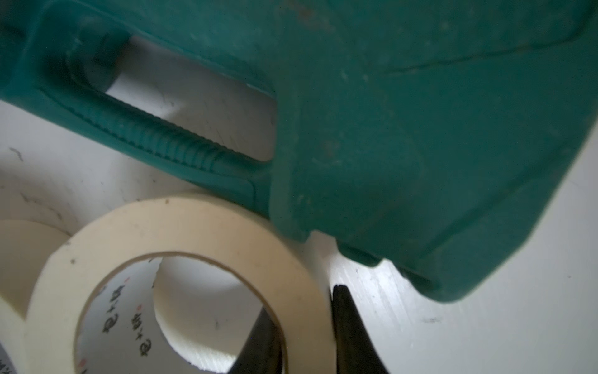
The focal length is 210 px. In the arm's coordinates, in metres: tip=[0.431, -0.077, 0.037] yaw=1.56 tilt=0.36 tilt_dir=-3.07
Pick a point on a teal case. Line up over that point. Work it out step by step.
Teal case: pixel (437, 100)
Where the gripper would land: (312, 305)
Offset right in the picture ≈ 0.030 m
Offset up in the picture ≈ 0.074 m
Picture right, in the arm's axes = (cos(yaw), sin(yaw)) = (cos(1.56), sin(1.56)) = (0.011, 1.000)
Picture up, in the arm's axes = (-sin(yaw), cos(yaw)) = (-1.000, 0.011)
Move = offset right * picture right + offset up * picture up = 0.030 * (0.011, 1.000) + 0.074 * (-1.000, 0.011) = (-0.074, 0.031) m
New position = tip + move = (0.431, -0.077) + (-0.074, 0.031) = (0.357, -0.046) m
Distance to move = sqrt((-0.074)^2 + 0.031^2) = 0.080 m
Lined up before the move (within 0.02 m)? 0.080 >= 0.02, so no
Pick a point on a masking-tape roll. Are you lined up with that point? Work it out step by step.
Masking-tape roll: pixel (198, 226)
Where the gripper would land: (312, 305)
Offset right in the picture ≈ -0.038 m
Offset up in the picture ≈ 0.040 m
Picture right, in the arm's axes = (cos(yaw), sin(yaw)) = (cos(1.56), sin(1.56)) = (0.011, 1.000)
Picture up, in the arm's axes = (-sin(yaw), cos(yaw)) = (-1.000, 0.011)
Move = offset right * picture right + offset up * picture up = -0.038 * (0.011, 1.000) + 0.040 * (-1.000, 0.011) = (-0.040, -0.038) m
New position = tip + move = (0.431, -0.077) + (-0.040, -0.038) = (0.391, -0.115) m
Distance to move = sqrt((-0.040)^2 + (-0.038)^2) = 0.055 m
Lined up (within 0.02 m)? 0.055 >= 0.02, so no
